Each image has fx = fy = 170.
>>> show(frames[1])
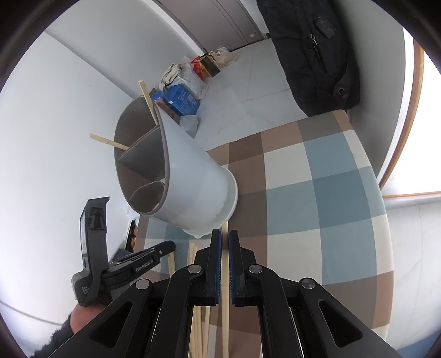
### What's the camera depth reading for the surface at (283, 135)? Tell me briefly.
The surface at (283, 135) sits 242mm from the camera.

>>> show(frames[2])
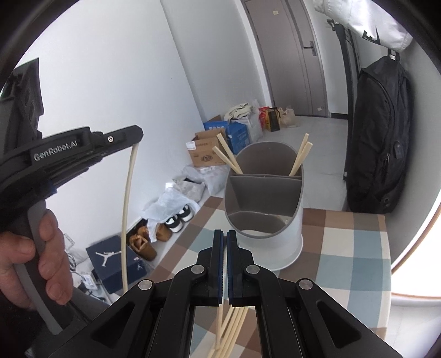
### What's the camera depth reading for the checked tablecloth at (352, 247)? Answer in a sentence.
Looking through the camera, the checked tablecloth at (352, 247) is about 229mm away.

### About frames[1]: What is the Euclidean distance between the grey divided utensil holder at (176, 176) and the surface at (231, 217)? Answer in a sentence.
The 3D distance between the grey divided utensil holder at (176, 176) and the surface at (231, 217) comes to 111mm.

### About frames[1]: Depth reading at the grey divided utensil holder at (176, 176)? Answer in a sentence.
The grey divided utensil holder at (176, 176) has a depth from the camera of 152mm.

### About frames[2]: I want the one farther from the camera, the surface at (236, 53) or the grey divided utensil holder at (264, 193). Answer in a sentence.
Between the grey divided utensil holder at (264, 193) and the surface at (236, 53), the one that lies farther from the camera is the surface at (236, 53).

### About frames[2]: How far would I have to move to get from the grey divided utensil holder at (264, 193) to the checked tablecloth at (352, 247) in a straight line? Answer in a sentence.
As the crow flies, the grey divided utensil holder at (264, 193) to the checked tablecloth at (352, 247) is 198mm.

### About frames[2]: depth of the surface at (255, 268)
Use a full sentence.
The distance between the camera and the surface at (255, 268) comes out to 77mm.

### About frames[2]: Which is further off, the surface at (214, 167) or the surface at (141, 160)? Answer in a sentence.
Comparing the surface at (141, 160) and the surface at (214, 167), the more distant object is the surface at (214, 167).

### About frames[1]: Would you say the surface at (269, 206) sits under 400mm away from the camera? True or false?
true

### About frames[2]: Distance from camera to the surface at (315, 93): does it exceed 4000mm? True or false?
false

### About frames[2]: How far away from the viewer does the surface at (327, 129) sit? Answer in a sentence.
In camera coordinates, the surface at (327, 129) has a depth of 1579mm.

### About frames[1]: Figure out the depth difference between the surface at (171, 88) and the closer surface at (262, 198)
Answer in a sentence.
Seen from the camera, the surface at (171, 88) lies further off than the surface at (262, 198) by about 929mm.

